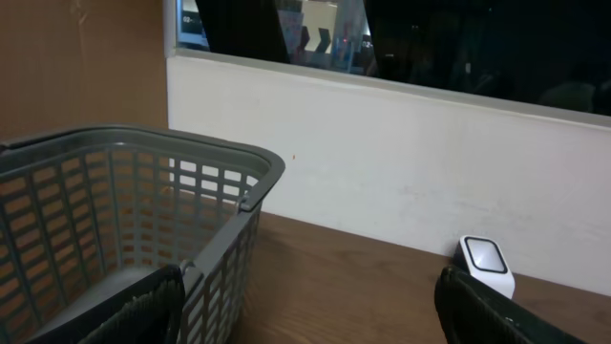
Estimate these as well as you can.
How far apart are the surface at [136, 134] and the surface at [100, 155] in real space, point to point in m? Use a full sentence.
As the crow flies, the surface at [136, 134] to the surface at [100, 155] is 0.058 meters.
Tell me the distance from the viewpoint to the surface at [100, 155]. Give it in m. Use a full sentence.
By my estimate, the surface at [100, 155] is 0.447 meters from the camera.
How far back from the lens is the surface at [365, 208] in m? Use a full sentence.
Along the camera's viewing axis, the surface at [365, 208] is 0.767 meters out.
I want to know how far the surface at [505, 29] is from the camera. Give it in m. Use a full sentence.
The distance from the camera to the surface at [505, 29] is 0.618 meters.
